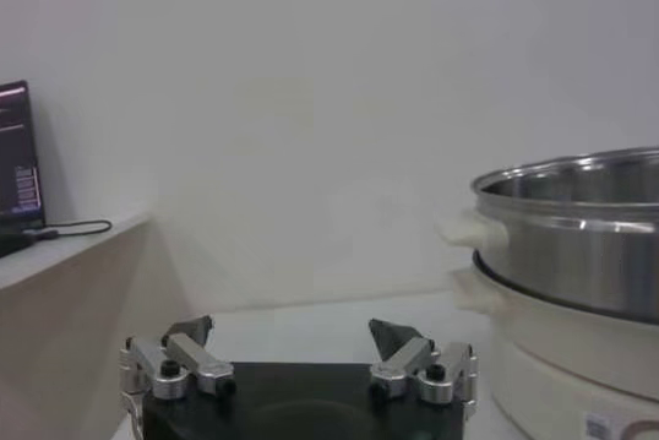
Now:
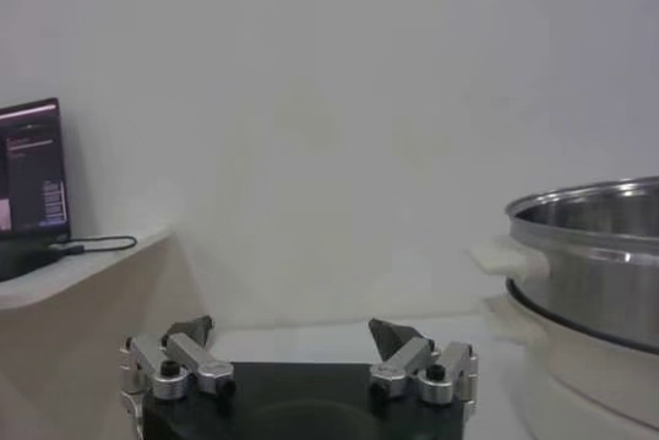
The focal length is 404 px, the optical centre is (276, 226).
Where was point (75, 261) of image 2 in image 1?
[49, 246]
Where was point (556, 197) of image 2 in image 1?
[520, 173]
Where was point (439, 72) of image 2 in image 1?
[411, 51]
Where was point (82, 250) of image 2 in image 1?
[56, 235]
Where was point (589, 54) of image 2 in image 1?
[556, 32]
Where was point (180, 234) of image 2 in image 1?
[158, 219]
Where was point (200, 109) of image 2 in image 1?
[173, 91]
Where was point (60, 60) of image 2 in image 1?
[28, 42]
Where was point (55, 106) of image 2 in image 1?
[25, 88]
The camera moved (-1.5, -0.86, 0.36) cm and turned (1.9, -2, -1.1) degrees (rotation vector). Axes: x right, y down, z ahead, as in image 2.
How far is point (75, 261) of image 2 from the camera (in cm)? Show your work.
Same point in image 1: (49, 246)
Lens distortion: small
Corrected for the turn = (49, 246) rotated by (-1.9, 2, 1.1) degrees = (66, 255)
Shift in x = 66 − 75 = -9 px, too small to triangulate
Depth by eye ≈ 54.0 cm
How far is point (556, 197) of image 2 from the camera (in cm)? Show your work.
Same point in image 1: (520, 173)
Lens distortion: small
Corrected for the turn = (520, 173) rotated by (-1.9, 2, 1.1) degrees = (540, 190)
Shift in x = 540 − 556 = -16 px
Pixels from centre = 540 − 276 = 264 px
Depth = (focal length × move right − pixels from centre × move ahead) ÷ shift = (404 × (-1.5) − 264 × 0.36) ÷ (-16) = (-606 − 95.04) ÷ (-16) = -701.04 ÷ (-16) = 43.8 cm
